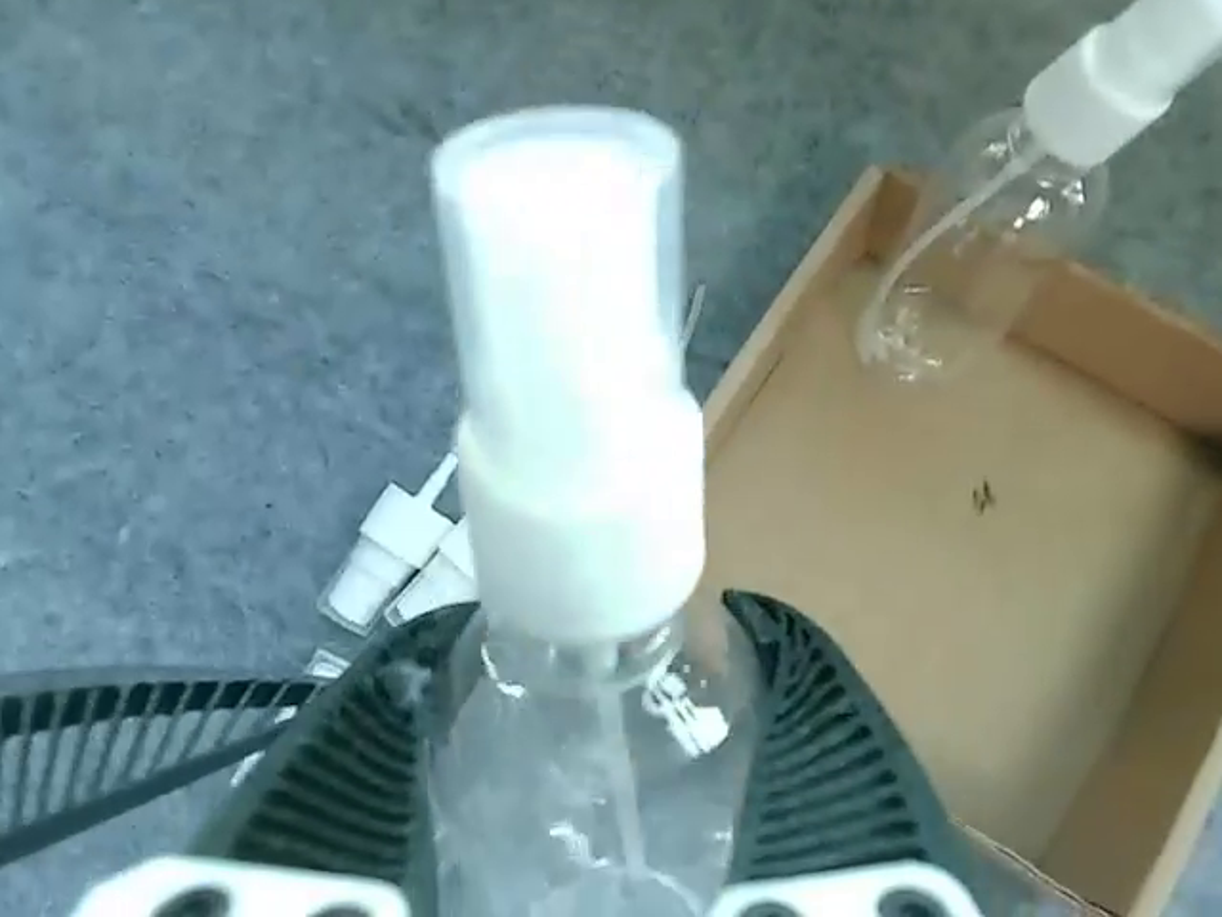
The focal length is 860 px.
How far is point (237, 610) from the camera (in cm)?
25.4
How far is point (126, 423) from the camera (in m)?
0.271
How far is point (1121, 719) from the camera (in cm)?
24.5
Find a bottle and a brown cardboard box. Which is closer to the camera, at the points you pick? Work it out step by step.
Bottle: at (1016, 199), depth ≈ 20.0 cm
Brown cardboard box: at (1033, 635), depth ≈ 25.3 cm
Depths: 20.0 < 25.3
Closer: bottle
